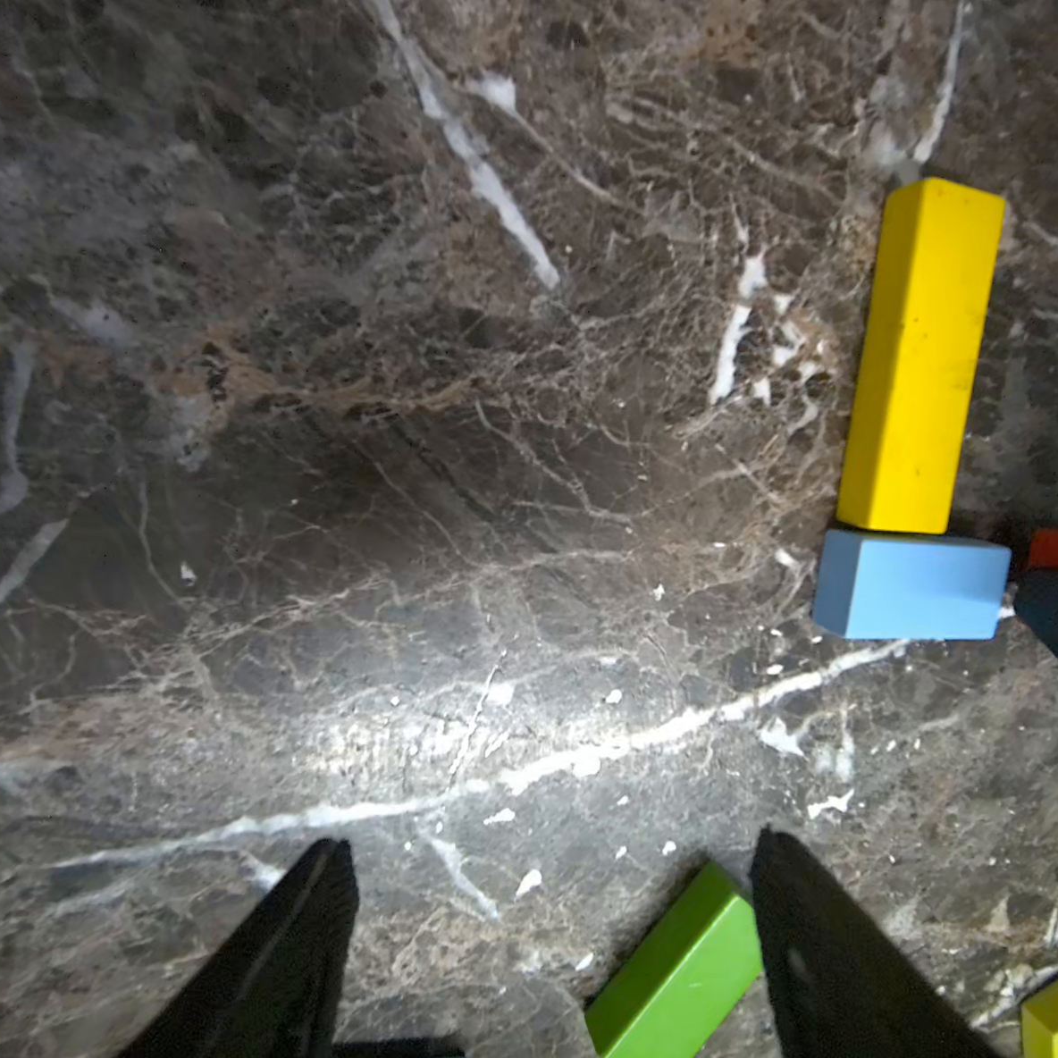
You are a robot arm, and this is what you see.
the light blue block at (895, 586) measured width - 3 cm
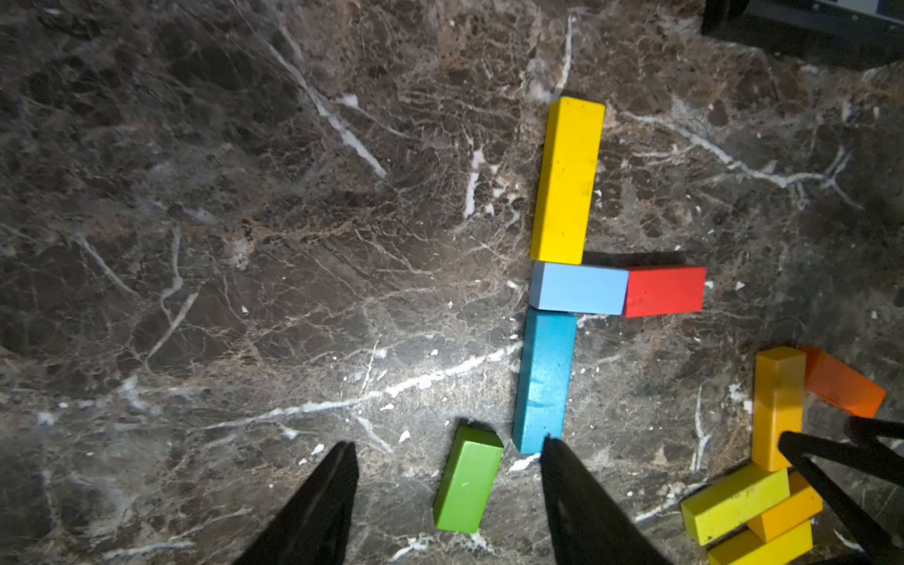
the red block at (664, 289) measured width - 3 cm
